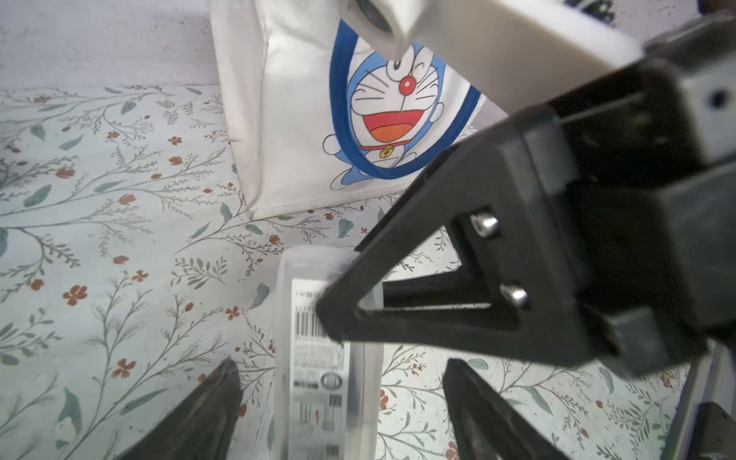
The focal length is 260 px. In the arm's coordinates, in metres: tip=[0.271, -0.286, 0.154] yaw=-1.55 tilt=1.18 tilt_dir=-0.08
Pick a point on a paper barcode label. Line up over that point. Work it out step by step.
Paper barcode label: pixel (315, 359)
Going straight down, the gripper lands at: (343, 381)
Gap right in the picture ≈ -0.012 m
Gap up in the picture ≈ 0.006 m
Picture right, in the arm's axes = (cos(yaw), sin(yaw)) = (cos(-1.55), sin(-1.55)) = (0.021, -1.000)
Picture up, in the arm's axes = (-sin(yaw), cos(yaw)) = (1.000, 0.021)
Move = gap right × picture right + gap up × picture up = -0.012 × (0.021, -1.000) + 0.006 × (1.000, 0.021) = (0.006, 0.012) m
Target = tip + move = (0.271, -0.286) + (0.006, 0.012) = (0.277, -0.274) m
Distance to move = √(0.006² + 0.012²) = 0.013 m
Already lined up (within 0.02 m)? 0.013 < 0.02, so yes
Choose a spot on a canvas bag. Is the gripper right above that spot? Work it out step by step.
Canvas bag: pixel (294, 119)
Going straight down, the gripper lands at: (343, 381)
Gap right in the picture ≈ -0.046 m
Gap up in the picture ≈ 0.198 m
Picture right, in the arm's axes = (cos(yaw), sin(yaw)) = (cos(-1.55), sin(-1.55)) = (0.021, -1.000)
Picture up, in the arm's axes = (-sin(yaw), cos(yaw)) = (1.000, 0.021)
Move = gap right × picture right + gap up × picture up = -0.046 × (0.021, -1.000) + 0.198 × (1.000, 0.021) = (0.197, 0.050) m
Target = tip + move = (0.271, -0.286) + (0.197, 0.050) = (0.468, -0.236) m
Distance to move = √(0.197² + 0.050²) = 0.203 m
Lined up (within 0.02 m)? 0.203 ≥ 0.02, so no
